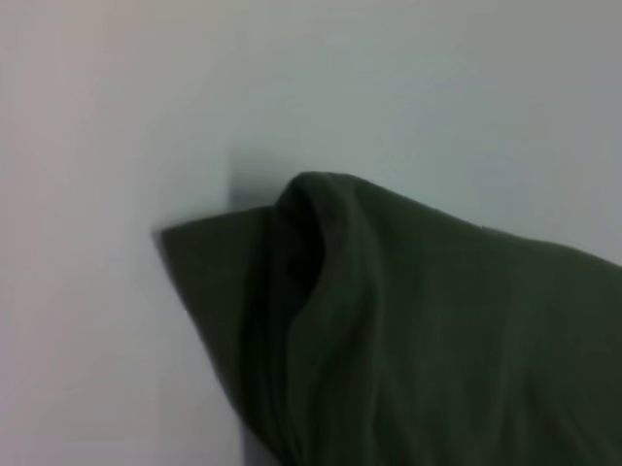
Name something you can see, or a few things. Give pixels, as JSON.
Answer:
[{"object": "table", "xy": [98, 146]}, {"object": "shirt", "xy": [408, 331]}]

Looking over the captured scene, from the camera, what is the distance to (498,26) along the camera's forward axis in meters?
0.371

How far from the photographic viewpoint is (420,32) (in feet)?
1.047

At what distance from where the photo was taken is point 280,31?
0.258 metres

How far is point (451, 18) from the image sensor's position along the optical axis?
34.3 centimetres

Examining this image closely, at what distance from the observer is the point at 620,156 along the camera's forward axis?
43.5 centimetres
